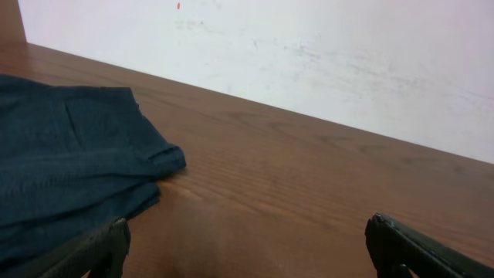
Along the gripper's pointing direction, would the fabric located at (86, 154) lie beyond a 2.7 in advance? yes
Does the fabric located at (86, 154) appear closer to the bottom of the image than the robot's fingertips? no
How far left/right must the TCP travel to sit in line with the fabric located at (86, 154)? 17.6 cm to the left
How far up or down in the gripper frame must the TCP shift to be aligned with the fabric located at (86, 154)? 6.1 cm down
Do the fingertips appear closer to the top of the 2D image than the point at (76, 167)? no
